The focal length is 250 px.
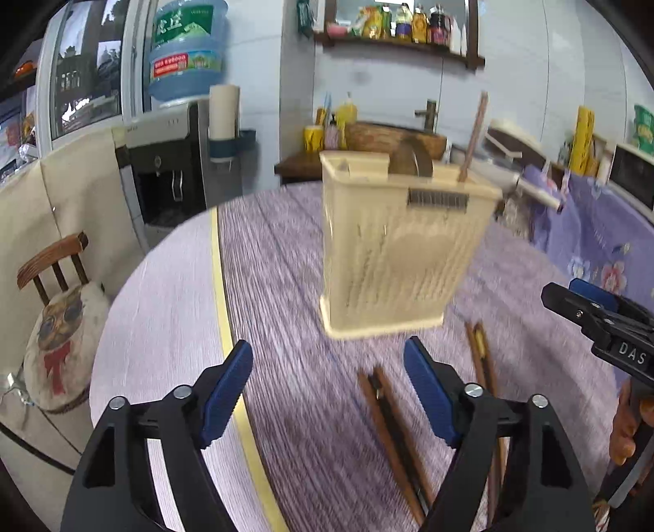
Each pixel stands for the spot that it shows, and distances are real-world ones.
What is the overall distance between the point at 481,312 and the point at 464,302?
0.027m

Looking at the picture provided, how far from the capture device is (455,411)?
2.41 inches

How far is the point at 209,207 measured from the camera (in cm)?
72.7

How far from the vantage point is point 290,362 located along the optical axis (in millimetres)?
213

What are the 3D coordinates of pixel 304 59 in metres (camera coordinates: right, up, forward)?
(-0.097, 0.889, 0.748)

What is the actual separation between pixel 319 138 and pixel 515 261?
891 mm

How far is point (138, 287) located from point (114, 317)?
0.191ft

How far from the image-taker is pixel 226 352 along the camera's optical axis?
0.214 meters

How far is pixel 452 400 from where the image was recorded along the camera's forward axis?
0.216ft

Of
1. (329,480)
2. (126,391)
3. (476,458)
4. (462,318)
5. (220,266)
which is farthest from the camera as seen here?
(220,266)

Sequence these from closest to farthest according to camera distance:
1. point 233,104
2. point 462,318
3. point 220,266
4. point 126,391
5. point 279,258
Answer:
point 126,391 → point 462,318 → point 220,266 → point 279,258 → point 233,104

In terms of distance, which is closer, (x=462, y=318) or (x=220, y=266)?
(x=462, y=318)

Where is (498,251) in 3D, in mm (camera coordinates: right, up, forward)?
(325, 46, 396)

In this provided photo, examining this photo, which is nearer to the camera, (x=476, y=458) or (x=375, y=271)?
(x=476, y=458)

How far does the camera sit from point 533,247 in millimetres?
426

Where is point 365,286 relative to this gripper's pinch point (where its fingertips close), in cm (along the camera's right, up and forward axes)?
(3.0, 2.6, 6.9)

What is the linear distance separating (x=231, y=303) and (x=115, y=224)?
29.83 inches

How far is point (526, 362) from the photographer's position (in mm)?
206

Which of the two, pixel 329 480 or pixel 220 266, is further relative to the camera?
pixel 220 266

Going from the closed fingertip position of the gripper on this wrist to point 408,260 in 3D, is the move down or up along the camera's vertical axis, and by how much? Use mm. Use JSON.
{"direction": "up", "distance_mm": 46}

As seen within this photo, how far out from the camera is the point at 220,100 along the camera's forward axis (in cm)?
51.8

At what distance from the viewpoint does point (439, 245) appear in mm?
181

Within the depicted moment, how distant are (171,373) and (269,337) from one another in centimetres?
10.4

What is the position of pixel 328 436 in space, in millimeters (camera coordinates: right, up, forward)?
(1, -121, 161)

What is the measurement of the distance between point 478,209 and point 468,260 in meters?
0.053

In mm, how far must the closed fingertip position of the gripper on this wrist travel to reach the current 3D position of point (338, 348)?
104

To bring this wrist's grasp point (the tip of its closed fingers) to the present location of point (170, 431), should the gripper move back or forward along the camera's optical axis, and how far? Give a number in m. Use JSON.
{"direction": "back", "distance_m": 0.082}
